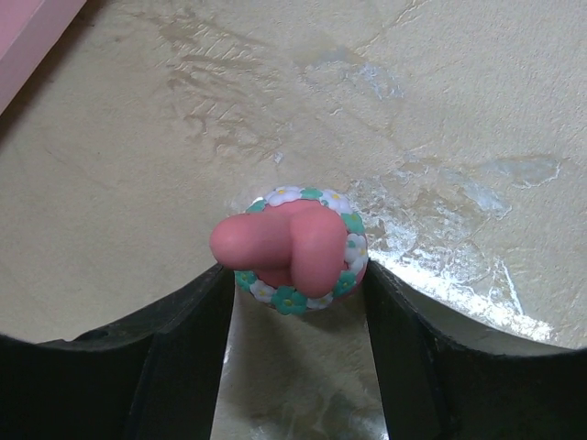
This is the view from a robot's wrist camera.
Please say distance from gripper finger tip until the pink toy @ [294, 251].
I estimate 5.5 centimetres.
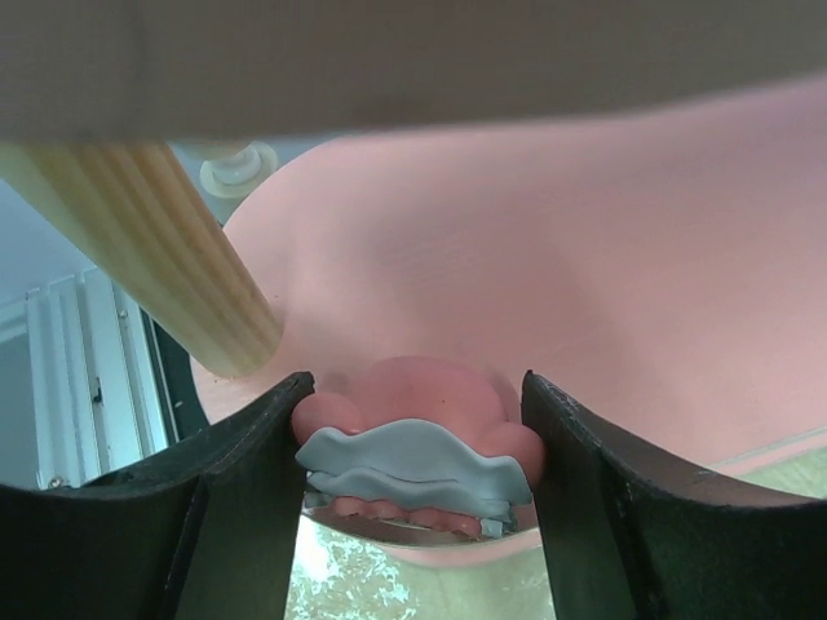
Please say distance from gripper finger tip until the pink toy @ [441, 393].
I estimate 3.1 centimetres.
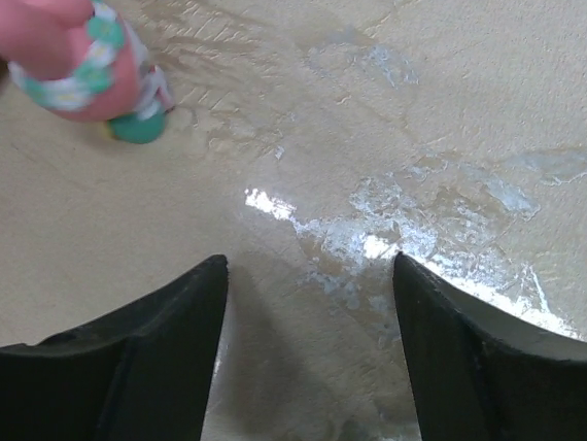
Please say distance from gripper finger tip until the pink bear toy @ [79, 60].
I estimate 10.0 centimetres.
